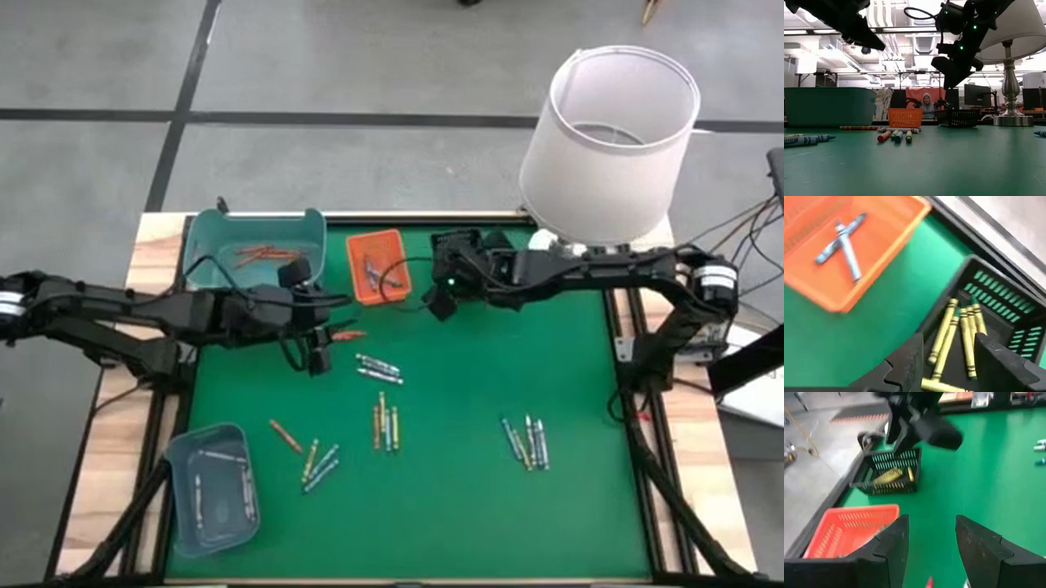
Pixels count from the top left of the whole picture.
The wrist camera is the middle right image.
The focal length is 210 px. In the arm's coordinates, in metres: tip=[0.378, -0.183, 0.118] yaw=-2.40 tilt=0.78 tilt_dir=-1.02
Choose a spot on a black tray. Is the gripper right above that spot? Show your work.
Black tray: pixel (1029, 323)
Spot straight below the gripper: (922, 370)
Gap right in the image ≈ 0.120 m
Gap up in the image ≈ 0.051 m
Image right, in the arm's axes = (cos(yaw), sin(yaw)) = (cos(-2.40), sin(-2.40)) = (-0.737, -0.675)
Image up, in the arm's axes = (-sin(yaw), cos(yaw)) = (0.675, -0.737)
Move = gap right × image right + gap up × image up = 0.120 × (-0.737, -0.675) + 0.051 × (0.675, -0.737) = (-0.054, -0.119) m
New position = tip + move = (0.378, -0.183) + (-0.054, -0.119) = (0.324, -0.302) m
Distance to move = √((-0.054)² + (-0.119)²) = 0.131 m
Lined up (within 0.02 m)? 0.131 ≥ 0.02, so no
